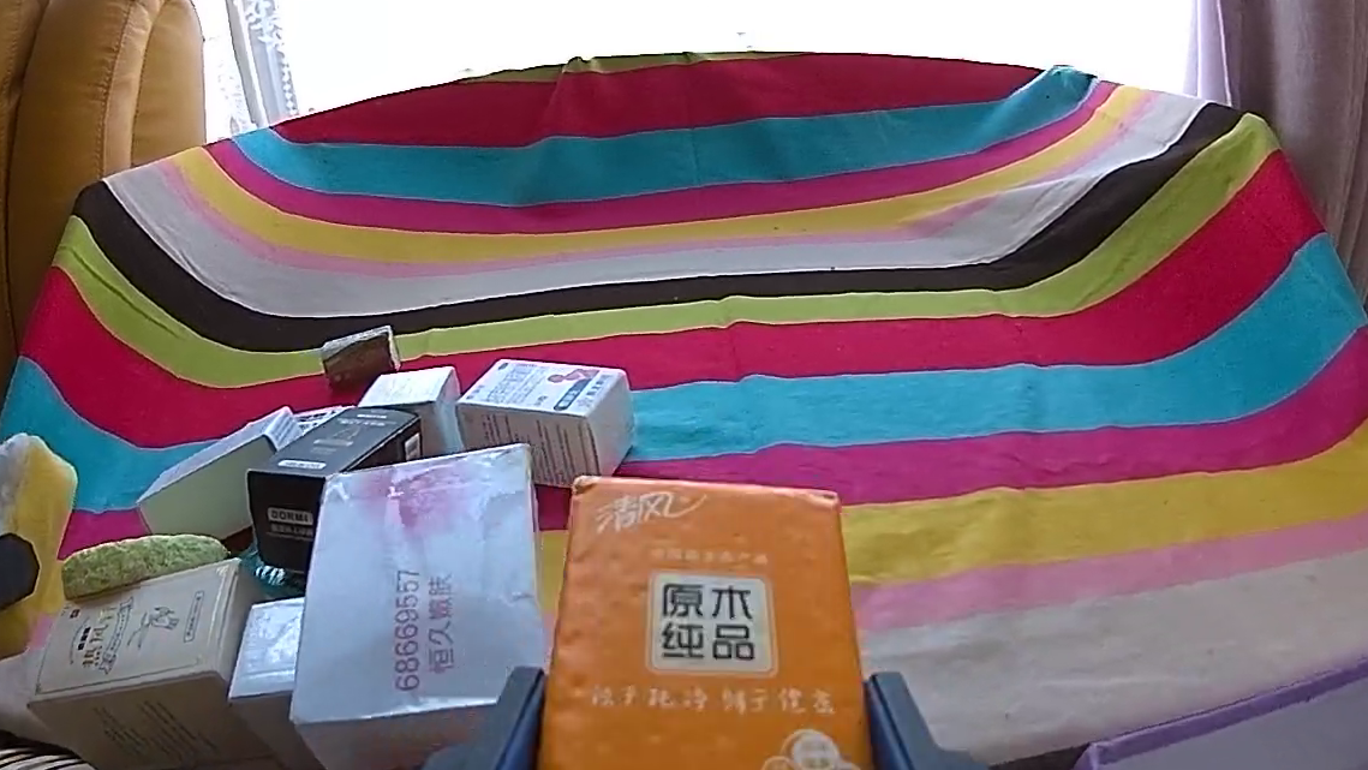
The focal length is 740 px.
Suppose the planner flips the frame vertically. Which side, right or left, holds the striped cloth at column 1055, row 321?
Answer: right
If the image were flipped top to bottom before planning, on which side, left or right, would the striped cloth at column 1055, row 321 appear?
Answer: right
